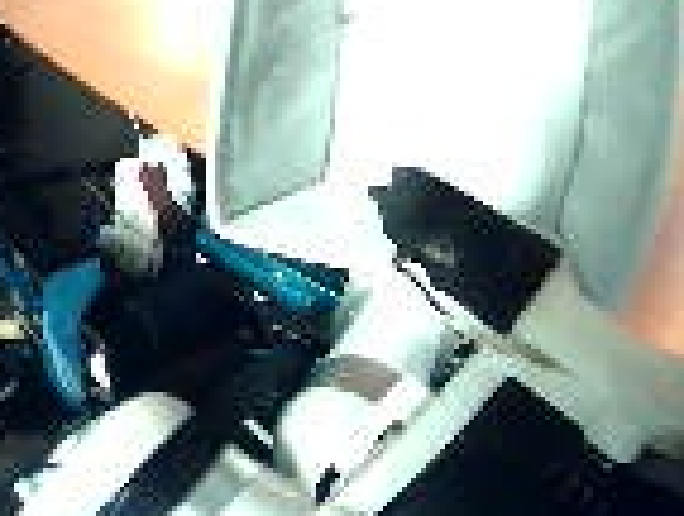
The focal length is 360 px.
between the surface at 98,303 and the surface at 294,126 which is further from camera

the surface at 98,303

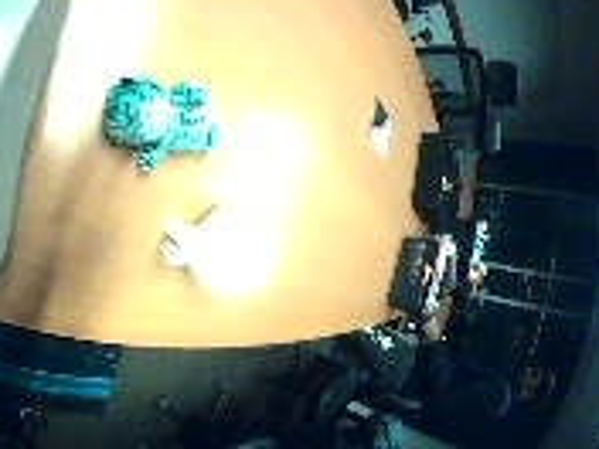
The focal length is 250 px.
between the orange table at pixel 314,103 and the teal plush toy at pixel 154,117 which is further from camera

the orange table

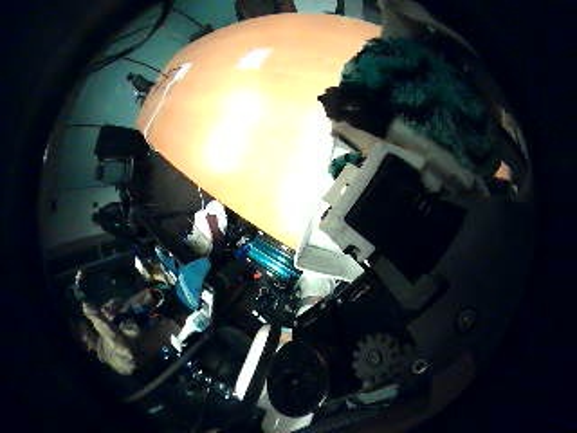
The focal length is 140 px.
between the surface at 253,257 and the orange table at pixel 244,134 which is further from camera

the surface at 253,257

